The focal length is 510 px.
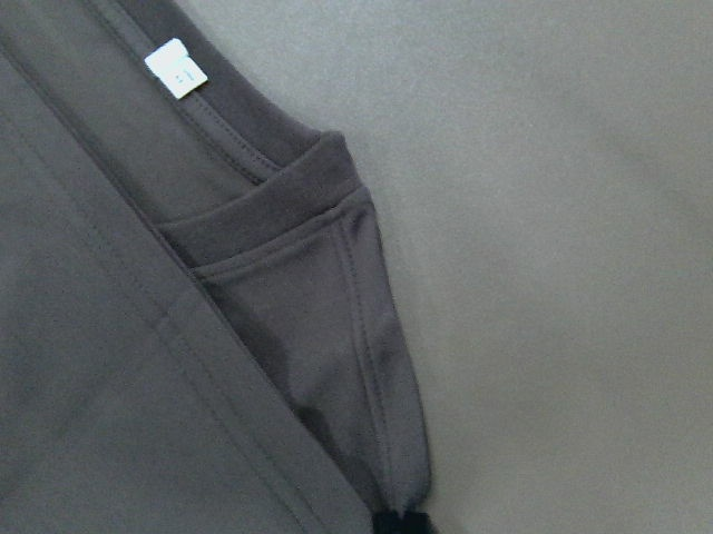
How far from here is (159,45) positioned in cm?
17.2

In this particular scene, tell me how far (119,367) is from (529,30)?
16.8 centimetres

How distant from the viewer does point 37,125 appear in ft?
0.576

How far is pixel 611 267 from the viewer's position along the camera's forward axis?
0.496 feet

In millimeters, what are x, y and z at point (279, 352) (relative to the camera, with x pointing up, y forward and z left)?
(-27, 162, 25)

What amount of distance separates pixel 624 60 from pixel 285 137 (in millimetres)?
105

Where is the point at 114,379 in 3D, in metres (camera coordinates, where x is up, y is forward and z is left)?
(-0.038, 0.169, 0.080)

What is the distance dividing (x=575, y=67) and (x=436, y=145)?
1.85 inches

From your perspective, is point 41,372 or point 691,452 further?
point 41,372

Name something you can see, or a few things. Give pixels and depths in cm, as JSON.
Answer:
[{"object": "ribbed collar", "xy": [280, 200], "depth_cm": 16.3}, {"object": "white neck tag", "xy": [179, 69], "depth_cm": 17.0}, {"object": "dark brown T-shirt", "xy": [335, 335], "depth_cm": 16.0}]

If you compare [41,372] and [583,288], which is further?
[41,372]

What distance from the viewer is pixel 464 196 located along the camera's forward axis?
158mm

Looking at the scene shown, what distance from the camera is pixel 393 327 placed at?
15.8 cm

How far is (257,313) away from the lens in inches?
6.46

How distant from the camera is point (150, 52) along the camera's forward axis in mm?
172

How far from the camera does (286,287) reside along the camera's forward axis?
6.42 inches

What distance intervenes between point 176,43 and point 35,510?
0.163 meters
